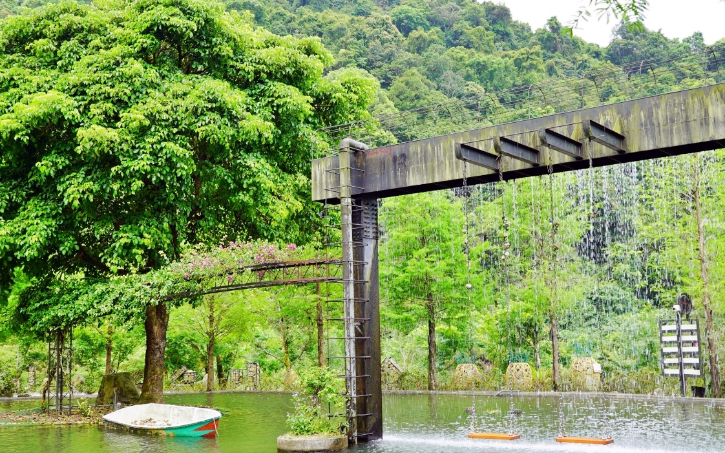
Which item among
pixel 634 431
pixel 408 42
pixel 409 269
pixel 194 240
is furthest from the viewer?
pixel 408 42

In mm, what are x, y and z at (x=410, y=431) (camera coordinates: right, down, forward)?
(1128, 4801, 16235)

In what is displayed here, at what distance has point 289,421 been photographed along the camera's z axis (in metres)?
14.0

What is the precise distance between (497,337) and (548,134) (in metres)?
18.6

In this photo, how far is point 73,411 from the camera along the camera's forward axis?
2271 cm

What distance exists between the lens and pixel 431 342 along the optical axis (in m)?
28.4

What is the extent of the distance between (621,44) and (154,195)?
50.7m

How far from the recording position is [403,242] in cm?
2823

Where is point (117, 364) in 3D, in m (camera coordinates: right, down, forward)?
(-12.33, 6.92, 34.91)

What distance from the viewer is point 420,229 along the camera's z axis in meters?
28.0

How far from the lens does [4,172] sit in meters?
20.6

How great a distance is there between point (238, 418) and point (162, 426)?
12.1 ft

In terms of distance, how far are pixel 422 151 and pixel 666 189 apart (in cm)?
1523

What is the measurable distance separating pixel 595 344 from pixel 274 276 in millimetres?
18462

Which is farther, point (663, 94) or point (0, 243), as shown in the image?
point (0, 243)

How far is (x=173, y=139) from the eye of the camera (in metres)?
18.9

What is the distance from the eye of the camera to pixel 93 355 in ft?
112

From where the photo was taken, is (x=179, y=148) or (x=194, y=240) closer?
(x=179, y=148)

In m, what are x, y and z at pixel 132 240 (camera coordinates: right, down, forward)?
(-6.20, 0.38, 18.69)

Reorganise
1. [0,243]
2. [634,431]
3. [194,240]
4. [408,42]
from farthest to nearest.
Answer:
[408,42] → [194,240] → [0,243] → [634,431]

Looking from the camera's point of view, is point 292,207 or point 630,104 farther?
point 292,207

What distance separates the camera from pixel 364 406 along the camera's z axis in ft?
46.7

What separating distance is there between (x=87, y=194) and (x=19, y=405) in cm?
1350
